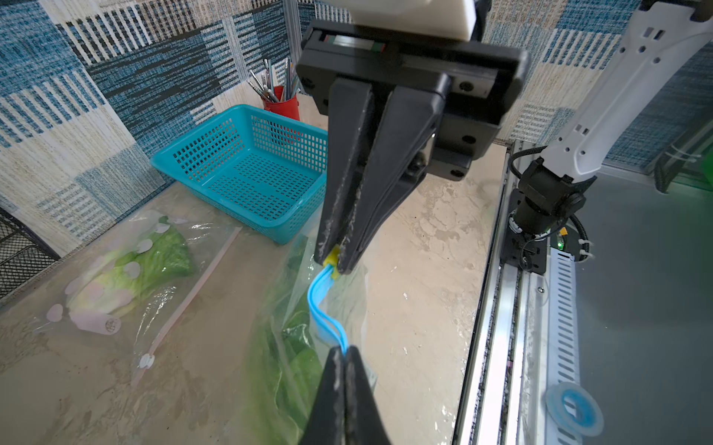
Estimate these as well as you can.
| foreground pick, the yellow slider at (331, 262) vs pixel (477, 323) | The yellow slider at (331, 262) |
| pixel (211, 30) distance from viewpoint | 597 mm |
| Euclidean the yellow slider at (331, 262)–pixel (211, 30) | 714 mm |
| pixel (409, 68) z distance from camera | 111 mm |
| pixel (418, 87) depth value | 108 mm |
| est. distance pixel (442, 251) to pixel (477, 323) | 124 mm |
